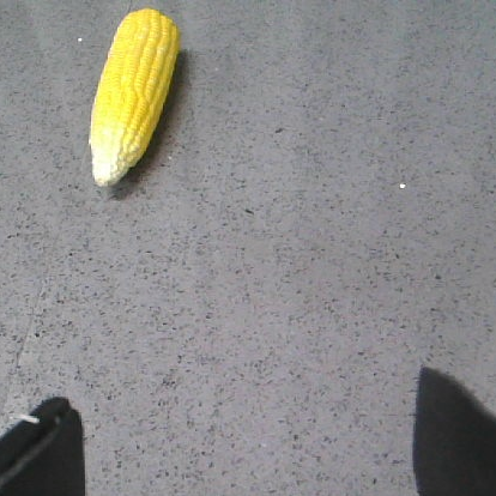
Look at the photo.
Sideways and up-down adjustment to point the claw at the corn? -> 8.1 cm to the left, then 4.9 cm up
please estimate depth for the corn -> 41.7 cm
